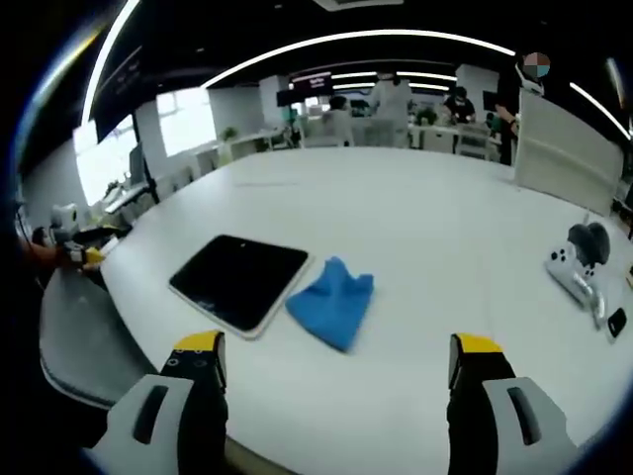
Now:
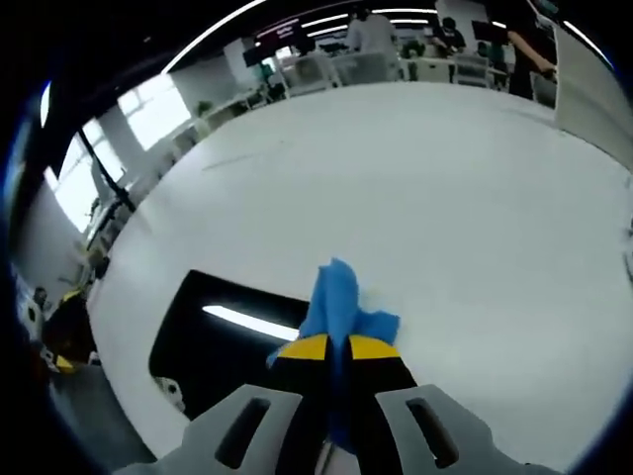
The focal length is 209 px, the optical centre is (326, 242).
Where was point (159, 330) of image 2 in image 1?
[188, 261]
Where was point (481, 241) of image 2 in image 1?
[390, 237]
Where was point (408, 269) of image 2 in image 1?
[343, 242]
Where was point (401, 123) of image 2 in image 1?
[375, 179]
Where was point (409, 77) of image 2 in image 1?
[418, 143]
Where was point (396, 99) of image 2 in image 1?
[382, 162]
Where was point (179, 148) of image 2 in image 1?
[199, 166]
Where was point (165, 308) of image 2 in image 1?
[195, 252]
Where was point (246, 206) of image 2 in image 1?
[264, 210]
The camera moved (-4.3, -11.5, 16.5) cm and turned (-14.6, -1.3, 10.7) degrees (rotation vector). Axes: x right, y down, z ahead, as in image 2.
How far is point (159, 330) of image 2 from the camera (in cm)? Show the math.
Match in image 1: (188, 261)
Lens distortion: too large to triangulate
Estimated depth ≈ 18.6 cm
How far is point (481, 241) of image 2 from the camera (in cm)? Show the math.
Match in image 1: (390, 237)
Lens distortion: too large to triangulate
Estimated depth ≈ 16.0 cm
